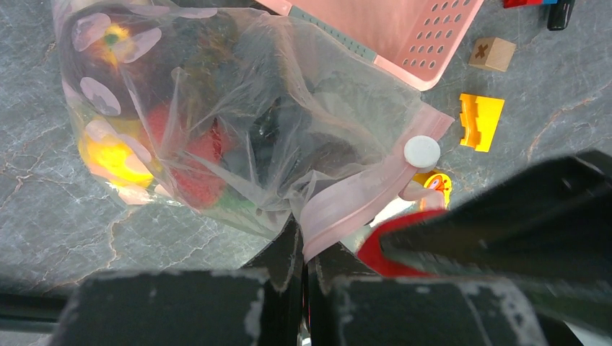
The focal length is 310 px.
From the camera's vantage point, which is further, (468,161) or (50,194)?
(468,161)

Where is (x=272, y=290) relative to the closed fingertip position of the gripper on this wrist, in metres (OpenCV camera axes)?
(-0.003, -0.004, -0.111)

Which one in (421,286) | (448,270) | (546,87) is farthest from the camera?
(546,87)

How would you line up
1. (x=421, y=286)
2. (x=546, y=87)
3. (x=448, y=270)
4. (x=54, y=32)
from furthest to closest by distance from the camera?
(x=546, y=87), (x=54, y=32), (x=448, y=270), (x=421, y=286)

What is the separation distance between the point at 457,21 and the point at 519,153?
0.250 m

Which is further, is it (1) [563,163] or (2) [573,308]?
(1) [563,163]

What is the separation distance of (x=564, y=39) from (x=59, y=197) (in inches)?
24.19

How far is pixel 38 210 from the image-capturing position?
0.324 m

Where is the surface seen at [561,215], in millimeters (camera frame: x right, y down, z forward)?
(82, 13, 101)

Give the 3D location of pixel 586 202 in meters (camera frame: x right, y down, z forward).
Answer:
(0.087, 0.009, 0.098)

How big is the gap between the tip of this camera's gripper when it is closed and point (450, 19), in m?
0.248

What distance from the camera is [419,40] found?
12.54 inches

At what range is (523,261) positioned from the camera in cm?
9.9

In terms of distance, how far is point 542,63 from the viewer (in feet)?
1.283

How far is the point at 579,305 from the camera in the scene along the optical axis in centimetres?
8.1

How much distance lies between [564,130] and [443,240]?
17.72 inches

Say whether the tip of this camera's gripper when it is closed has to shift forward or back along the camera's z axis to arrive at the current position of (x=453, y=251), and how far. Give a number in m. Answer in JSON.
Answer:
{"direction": "back", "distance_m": 0.037}

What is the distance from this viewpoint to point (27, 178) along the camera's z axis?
1.020 ft

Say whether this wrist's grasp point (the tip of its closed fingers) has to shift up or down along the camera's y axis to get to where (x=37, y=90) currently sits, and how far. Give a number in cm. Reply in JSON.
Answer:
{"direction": "up", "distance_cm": 9.6}

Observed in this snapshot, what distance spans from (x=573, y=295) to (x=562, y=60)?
442 mm

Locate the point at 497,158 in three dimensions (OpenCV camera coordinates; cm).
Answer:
(25.7, -2.2, 42.7)

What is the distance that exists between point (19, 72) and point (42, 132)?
0.056m

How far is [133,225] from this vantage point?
1.152 feet

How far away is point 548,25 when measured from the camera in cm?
36.5

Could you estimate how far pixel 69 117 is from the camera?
0.296m

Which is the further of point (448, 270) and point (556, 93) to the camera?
point (556, 93)

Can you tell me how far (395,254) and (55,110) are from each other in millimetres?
339
